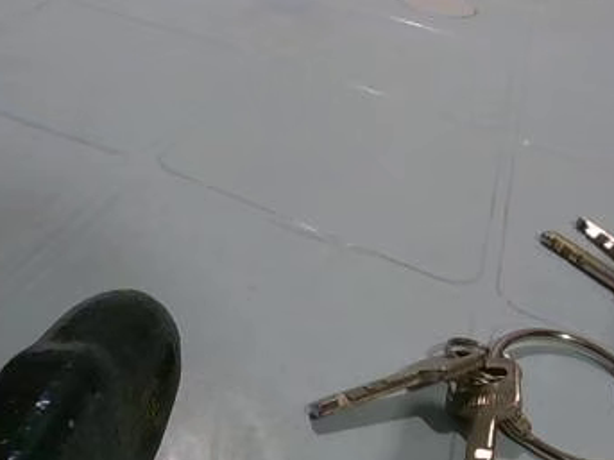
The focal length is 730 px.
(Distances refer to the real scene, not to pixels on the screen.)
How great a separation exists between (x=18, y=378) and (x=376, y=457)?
81mm

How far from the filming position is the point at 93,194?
205mm

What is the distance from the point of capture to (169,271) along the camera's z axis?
179mm

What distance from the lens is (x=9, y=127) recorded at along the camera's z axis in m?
0.233

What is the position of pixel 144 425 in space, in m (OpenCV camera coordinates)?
(-0.020, 0.024, 0.090)

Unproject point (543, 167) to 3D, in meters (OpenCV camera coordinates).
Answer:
(0.083, -0.022, 0.250)

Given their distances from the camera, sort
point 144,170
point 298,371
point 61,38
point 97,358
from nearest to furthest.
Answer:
point 97,358, point 298,371, point 144,170, point 61,38

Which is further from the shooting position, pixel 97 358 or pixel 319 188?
pixel 319 188

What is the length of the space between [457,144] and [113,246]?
0.130m

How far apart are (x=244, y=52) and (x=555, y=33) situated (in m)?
0.190

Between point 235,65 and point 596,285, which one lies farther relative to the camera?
point 235,65

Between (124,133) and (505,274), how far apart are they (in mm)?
127

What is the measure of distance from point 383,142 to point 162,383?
0.172 metres

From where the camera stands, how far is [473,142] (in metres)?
0.262

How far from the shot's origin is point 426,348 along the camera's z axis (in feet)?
0.538

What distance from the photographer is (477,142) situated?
262 mm

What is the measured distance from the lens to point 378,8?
15.70 inches

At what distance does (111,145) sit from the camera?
0.230m

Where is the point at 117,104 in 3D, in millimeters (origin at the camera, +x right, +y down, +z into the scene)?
(-64, -42, 255)

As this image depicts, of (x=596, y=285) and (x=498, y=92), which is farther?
(x=498, y=92)

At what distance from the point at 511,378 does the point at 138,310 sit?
87 millimetres

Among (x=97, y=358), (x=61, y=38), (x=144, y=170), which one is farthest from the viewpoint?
(x=61, y=38)

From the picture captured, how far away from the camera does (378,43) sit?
344 millimetres
